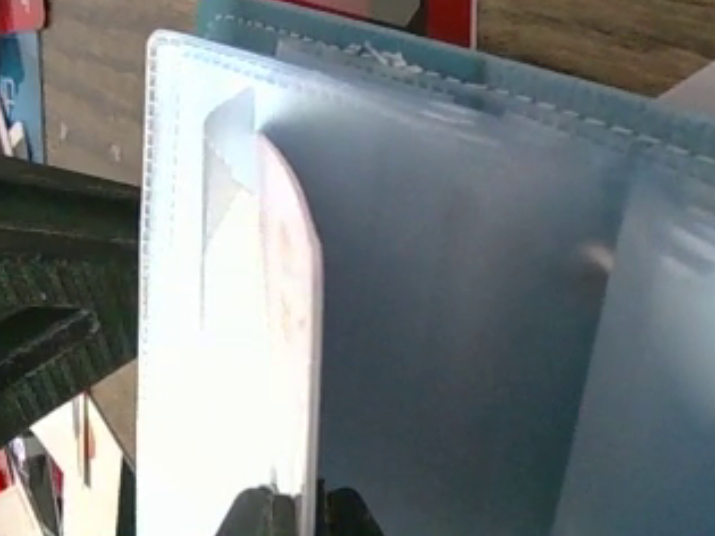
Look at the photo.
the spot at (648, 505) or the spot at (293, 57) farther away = spot at (293, 57)
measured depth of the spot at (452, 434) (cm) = 9.9
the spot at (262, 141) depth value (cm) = 11.3
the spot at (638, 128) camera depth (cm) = 7.8
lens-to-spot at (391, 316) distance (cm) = 10.3
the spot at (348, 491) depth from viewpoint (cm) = 9.1
